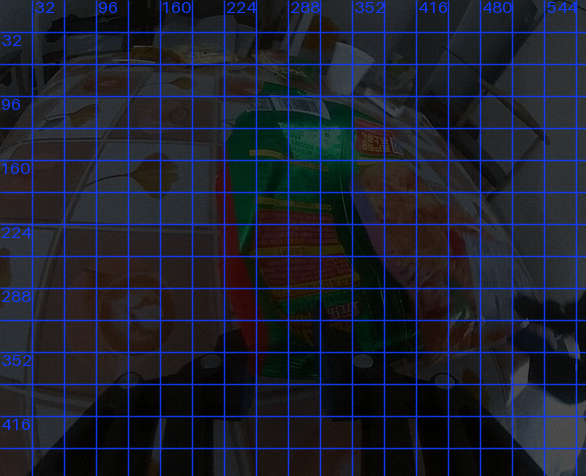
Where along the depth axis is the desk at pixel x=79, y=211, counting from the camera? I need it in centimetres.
13.1 cm

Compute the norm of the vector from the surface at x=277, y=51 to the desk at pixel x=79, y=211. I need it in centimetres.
44.3 cm

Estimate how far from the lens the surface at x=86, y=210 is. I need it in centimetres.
13.4 cm

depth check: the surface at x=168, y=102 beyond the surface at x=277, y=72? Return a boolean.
false

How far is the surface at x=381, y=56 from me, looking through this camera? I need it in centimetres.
178.8 cm

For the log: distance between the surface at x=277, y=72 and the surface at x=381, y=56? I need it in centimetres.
202.3 cm

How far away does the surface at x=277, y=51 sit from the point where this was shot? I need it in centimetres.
41.2 cm

